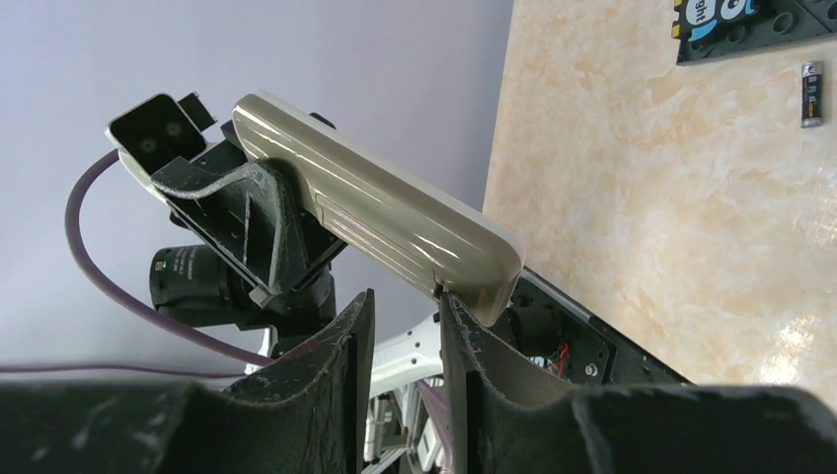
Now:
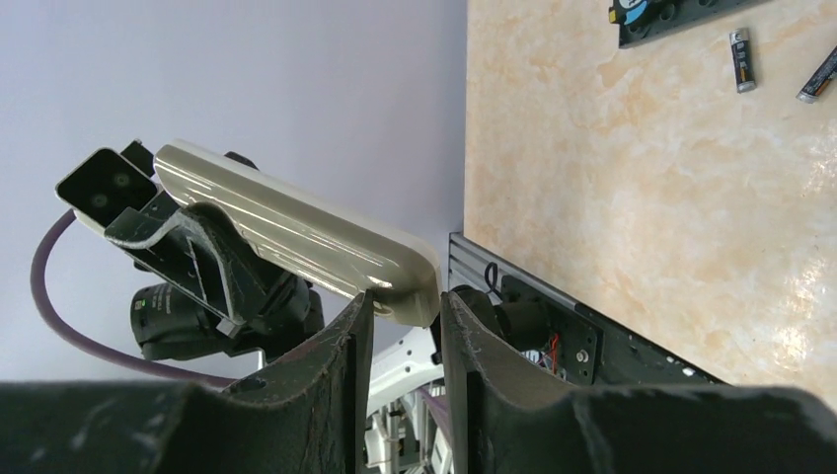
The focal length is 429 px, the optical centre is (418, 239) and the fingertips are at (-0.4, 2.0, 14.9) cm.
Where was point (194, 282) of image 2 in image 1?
[237, 243]
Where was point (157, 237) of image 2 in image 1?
[213, 188]
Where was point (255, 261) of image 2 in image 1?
[308, 231]
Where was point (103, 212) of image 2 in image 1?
[148, 159]
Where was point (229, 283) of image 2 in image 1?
[280, 249]
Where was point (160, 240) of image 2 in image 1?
[214, 193]
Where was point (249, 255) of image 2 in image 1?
[305, 223]
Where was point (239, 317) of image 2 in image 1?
[278, 286]
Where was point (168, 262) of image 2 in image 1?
[211, 218]
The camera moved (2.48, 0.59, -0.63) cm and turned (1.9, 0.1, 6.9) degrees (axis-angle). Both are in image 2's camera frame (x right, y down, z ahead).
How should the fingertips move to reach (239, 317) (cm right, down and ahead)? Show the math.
Match in image 1: (278, 286)
Lens distortion: small
With the camera's turn undone = (278, 286) rotated by (-1.9, -0.1, -6.9) degrees = (284, 317)
Shift in x = 284 − 239 = 45 px
Pixels from centre = 284 − 418 = -134 px
Depth = (focal length × move right − pixels from centre × move ahead) / shift = (429 × 2.48 − (-134) × (-0.63)) / 45 = (1063.92 − 84.42) / 45 = 979.5 / 45 = 21.8 cm
Right of the camera ≈ -9.2 cm
Down from the camera ≈ 4.0 cm
From the fingertips = (right, down, depth) − fingertips = (-9.2, 4.0, 21.8) − (-0.4, 2.0, 14.9) = (-8.8, 2.0, 6.9) cm
Between the fingers? no
